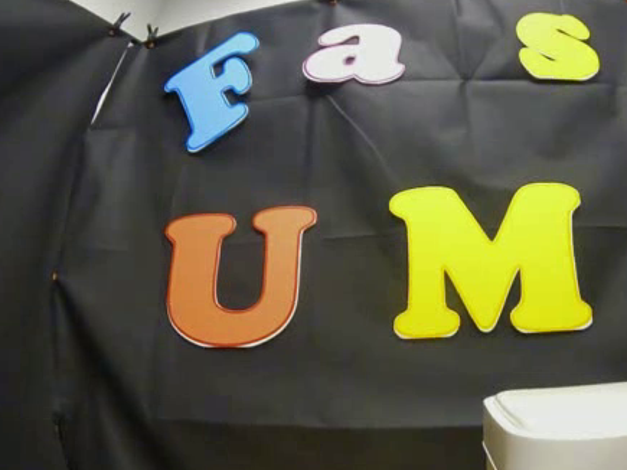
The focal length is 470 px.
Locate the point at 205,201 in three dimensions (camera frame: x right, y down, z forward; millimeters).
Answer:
(-226, -86, 945)

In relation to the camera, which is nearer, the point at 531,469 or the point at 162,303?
the point at 531,469

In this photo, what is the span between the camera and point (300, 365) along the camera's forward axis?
0.757 metres

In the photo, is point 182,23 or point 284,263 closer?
point 284,263

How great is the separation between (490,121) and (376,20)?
1.346 ft

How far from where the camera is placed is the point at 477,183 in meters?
0.820

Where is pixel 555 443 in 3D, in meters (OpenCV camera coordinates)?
(0.122, 0.118, 0.188)

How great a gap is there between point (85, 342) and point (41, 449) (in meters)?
0.261

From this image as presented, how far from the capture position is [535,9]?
3.027 feet

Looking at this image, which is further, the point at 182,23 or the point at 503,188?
the point at 182,23

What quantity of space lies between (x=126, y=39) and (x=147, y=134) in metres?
0.405

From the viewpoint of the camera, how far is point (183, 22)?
3.751 feet

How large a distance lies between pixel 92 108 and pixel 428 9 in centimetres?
83.3

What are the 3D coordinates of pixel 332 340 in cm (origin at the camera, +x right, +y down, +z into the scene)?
(3.0, 20.4, 76.7)

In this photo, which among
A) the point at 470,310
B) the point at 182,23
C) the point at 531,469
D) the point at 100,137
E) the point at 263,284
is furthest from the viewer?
the point at 182,23

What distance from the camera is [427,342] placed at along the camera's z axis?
730 millimetres

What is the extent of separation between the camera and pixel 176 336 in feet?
2.710

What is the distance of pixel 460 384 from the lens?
2.247 ft

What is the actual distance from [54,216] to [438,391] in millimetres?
864

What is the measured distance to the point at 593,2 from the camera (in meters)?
0.906

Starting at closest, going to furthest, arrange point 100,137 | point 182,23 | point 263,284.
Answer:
point 263,284
point 100,137
point 182,23

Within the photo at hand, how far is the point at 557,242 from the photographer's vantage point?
743 mm

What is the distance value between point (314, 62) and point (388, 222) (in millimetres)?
473
